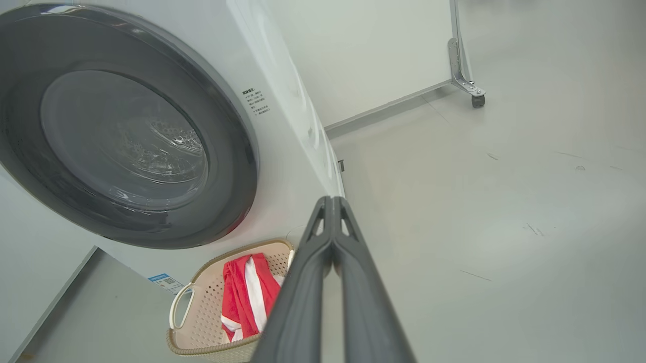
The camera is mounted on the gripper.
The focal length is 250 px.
Is pixel x=593, y=124 further back in the scene than pixel x=449, y=262? Answer: Yes
Which is closest to the camera between pixel x=464, y=193 and pixel x=399, y=56? Answer: pixel x=464, y=193
Which is nearer to the camera, would you say: pixel x=161, y=284 or pixel x=568, y=264? Answer: pixel x=568, y=264
what is distance of pixel x=389, y=56 to the camera
(in inches) Roughly is fine. Answer: 37
Pixel x=593, y=124 to pixel x=449, y=262, how far, in inches? Roughly is fine. Answer: 23
